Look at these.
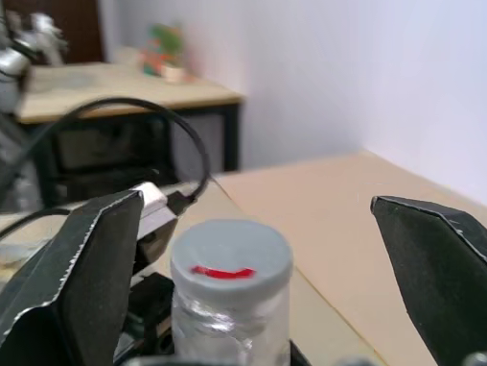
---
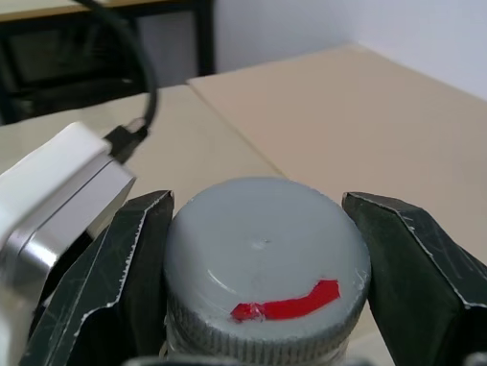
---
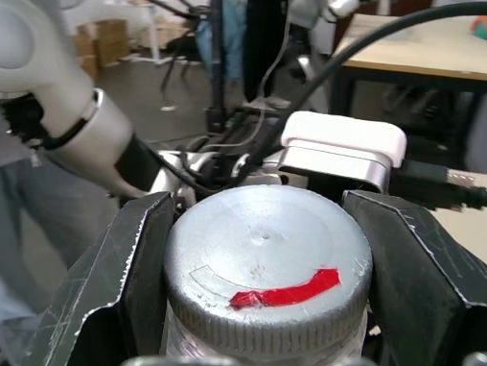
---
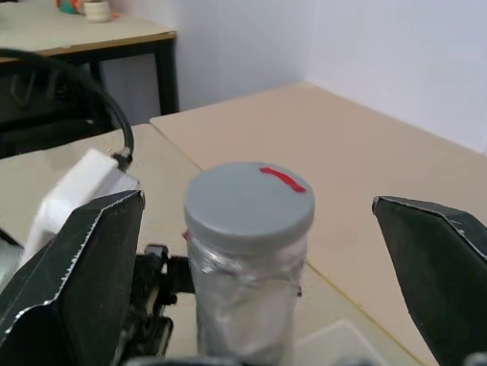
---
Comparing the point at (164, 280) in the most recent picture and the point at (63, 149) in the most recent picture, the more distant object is the point at (63, 149) in the most recent picture.
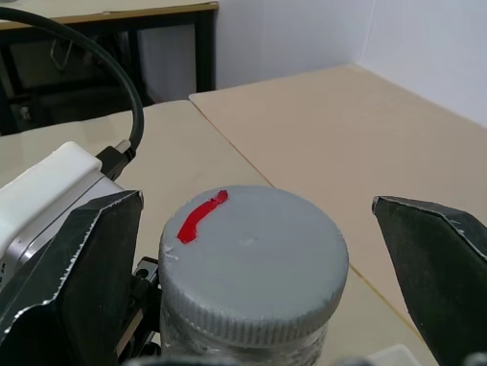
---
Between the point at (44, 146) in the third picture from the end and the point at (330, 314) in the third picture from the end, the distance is 26.9 cm.
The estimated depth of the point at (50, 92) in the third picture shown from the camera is 25.5 cm.
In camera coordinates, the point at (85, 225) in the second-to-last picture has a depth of 7.1 cm.
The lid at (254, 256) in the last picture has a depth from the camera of 8.0 cm.
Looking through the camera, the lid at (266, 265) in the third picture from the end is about 8.0 cm away.
